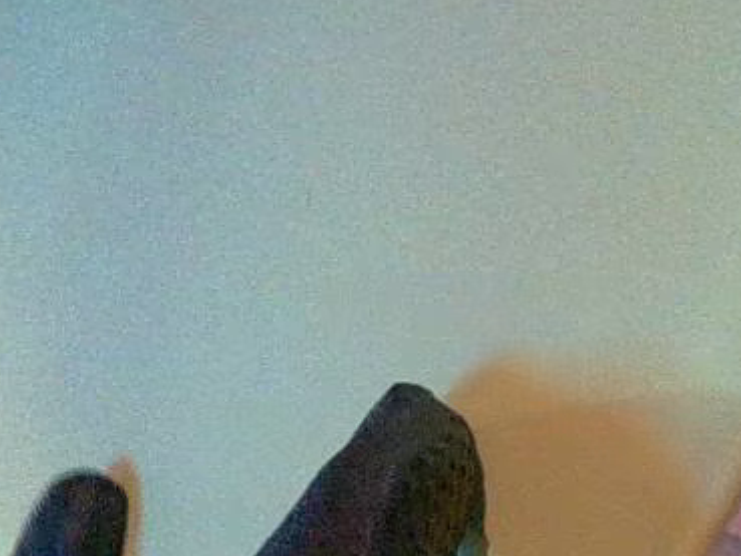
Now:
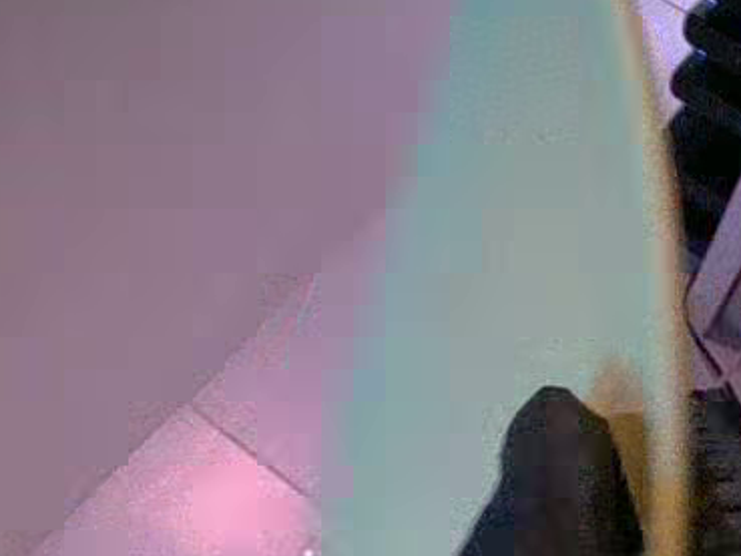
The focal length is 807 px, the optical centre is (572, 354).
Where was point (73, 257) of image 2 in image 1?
out of view
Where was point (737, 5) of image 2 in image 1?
out of view
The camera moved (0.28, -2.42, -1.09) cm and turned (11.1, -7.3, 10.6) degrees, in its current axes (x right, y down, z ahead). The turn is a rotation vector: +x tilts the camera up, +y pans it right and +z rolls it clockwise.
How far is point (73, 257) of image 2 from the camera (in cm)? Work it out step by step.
Same point in image 1: out of view, so can't triangulate
Depth ≈ 84.5 cm
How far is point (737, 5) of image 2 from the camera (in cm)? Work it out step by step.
Same point in image 1: out of view, so can't triangulate
Depth ≈ 60.2 cm
